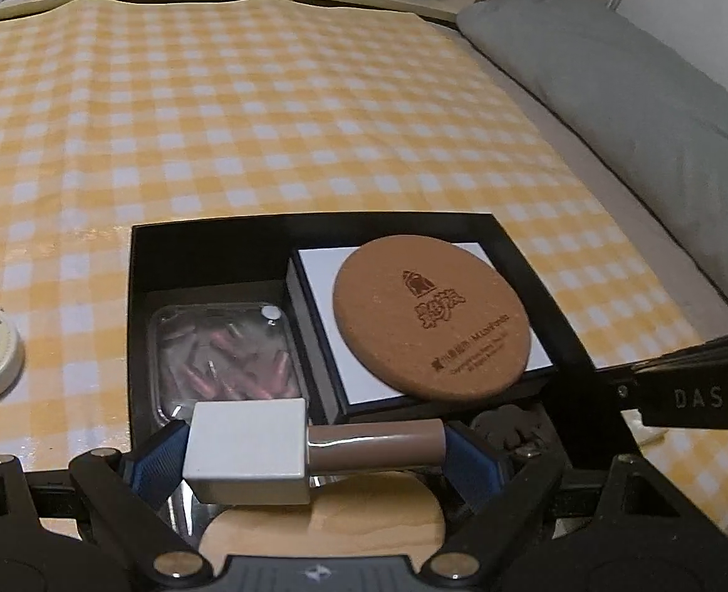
[INFO] further back: the spot at x=591, y=449 or the spot at x=535, y=328: The spot at x=535, y=328
[INFO] Distance (the spot at x=671, y=306, the spot at x=670, y=474): 19.7 centimetres
[INFO] the spot at x=671, y=306/the spot at x=506, y=520 closer to camera: The spot at x=506, y=520
[INFO] distant one of the spot at x=59, y=489, the spot at x=670, y=474: The spot at x=670, y=474
[INFO] depth to the spot at x=353, y=485: 16.2 centimetres
[INFO] distance from the spot at x=591, y=449 to the spot at x=353, y=485: 11.7 centimetres
[INFO] line length the spot at x=506, y=520 to the spot at x=535, y=328: 17.2 centimetres
